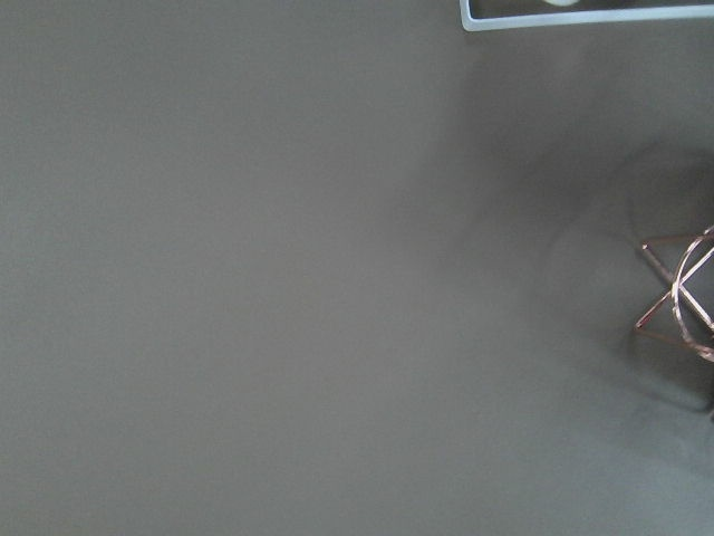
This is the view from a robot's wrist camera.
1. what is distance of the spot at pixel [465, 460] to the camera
33.7 cm.
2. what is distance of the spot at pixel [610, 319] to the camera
33.9 cm.
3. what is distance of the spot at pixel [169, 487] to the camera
32.5 cm.
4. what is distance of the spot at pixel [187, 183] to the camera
31.8 cm.
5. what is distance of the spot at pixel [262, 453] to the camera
32.8 cm.
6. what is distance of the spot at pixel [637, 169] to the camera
33.6 cm.
